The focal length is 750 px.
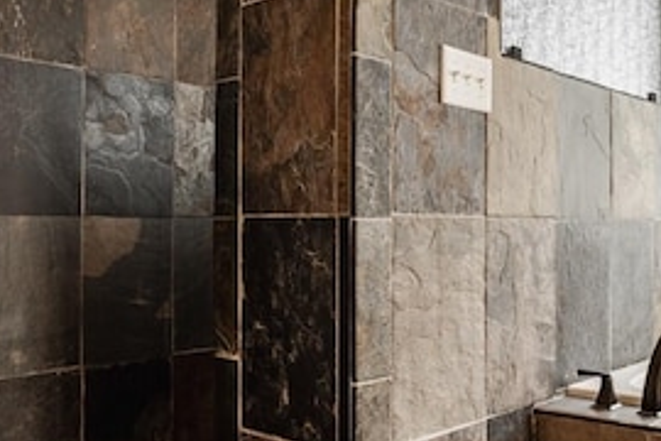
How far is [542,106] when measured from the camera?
195 centimetres

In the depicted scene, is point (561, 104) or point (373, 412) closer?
point (373, 412)

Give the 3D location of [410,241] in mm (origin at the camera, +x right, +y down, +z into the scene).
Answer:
(178, 45, 1601)

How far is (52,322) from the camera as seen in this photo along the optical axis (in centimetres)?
261

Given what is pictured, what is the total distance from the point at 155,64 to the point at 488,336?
5.57 ft

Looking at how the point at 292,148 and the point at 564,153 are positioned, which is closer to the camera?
the point at 292,148

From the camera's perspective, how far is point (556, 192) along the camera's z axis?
78.6 inches

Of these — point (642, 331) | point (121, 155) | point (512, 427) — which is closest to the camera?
point (512, 427)

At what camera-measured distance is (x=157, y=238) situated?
2875 millimetres

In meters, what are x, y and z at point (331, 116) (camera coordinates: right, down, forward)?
(0.01, -0.21, 1.54)

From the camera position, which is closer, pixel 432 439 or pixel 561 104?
pixel 432 439

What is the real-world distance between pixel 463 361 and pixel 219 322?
1.88 feet

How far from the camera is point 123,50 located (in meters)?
2.78

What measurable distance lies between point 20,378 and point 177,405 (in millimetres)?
576

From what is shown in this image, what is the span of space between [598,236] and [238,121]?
3.68 feet

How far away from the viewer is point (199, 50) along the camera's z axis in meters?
3.00

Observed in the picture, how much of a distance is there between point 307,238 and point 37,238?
51.7 inches

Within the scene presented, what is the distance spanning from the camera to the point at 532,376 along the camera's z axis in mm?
1917

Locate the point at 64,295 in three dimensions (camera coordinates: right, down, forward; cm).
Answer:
(-84, 24, 264)

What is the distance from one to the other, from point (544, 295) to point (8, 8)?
1838mm

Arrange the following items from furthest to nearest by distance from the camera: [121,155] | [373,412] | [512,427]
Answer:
[121,155], [512,427], [373,412]

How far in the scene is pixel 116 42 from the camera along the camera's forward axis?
9.06 ft

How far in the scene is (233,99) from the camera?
1.78m
